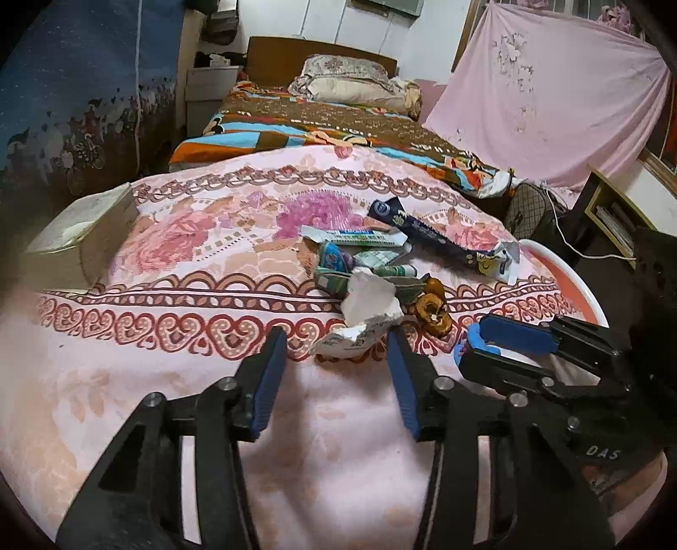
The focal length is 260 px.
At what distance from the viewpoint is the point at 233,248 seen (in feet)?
0.573

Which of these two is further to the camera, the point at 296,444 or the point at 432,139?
the point at 432,139

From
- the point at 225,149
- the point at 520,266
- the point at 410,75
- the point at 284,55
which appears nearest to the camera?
the point at 520,266

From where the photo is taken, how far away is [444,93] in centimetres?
144.6

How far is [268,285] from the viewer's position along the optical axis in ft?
0.500

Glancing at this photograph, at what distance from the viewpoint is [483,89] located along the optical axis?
1150mm

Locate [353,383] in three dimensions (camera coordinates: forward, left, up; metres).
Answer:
(0.122, -0.010, -0.057)

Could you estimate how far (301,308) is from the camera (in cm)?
14.7

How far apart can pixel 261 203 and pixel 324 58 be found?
2.232 metres

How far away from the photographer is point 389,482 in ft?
0.283

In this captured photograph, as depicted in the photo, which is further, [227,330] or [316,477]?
[227,330]

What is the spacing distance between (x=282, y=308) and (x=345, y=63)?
7.420 ft

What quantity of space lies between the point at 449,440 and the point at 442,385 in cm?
2.3

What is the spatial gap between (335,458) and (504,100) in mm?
1749

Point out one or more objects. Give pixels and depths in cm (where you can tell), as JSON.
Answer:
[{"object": "tissue box", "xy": [80, 237]}, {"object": "dark blue wrapper", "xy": [427, 235], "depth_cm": 19.4}, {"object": "pink floral cloth", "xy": [169, 380], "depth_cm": 9.9}, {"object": "torn white carton", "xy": [368, 313]}]

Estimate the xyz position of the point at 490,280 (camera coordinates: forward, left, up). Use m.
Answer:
(0.207, -0.143, -0.010)

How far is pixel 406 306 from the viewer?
0.166 meters

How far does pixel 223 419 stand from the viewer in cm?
6.0
